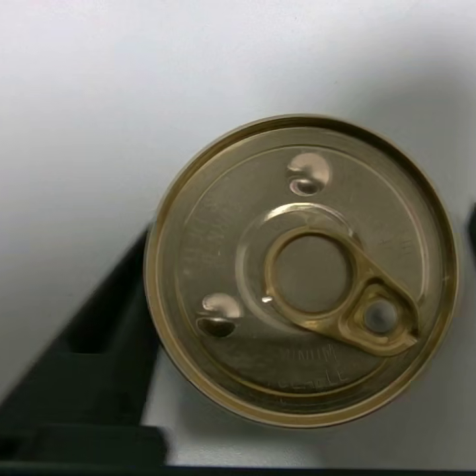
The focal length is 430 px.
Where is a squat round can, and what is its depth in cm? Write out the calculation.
Position in the image: (303, 271)
Opposite edges: (190, 381), (411, 161)
Size in pixels = sqrt((411 - 190)**2 + (381 - 161)**2) = 312 px
True size ~ 6.8 cm
Depth = focal length * true size / size in pixels = 430 * 6.8 / 312 = 9.4 cm
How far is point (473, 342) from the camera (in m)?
0.125
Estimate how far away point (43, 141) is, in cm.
13.7
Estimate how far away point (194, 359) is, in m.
0.094
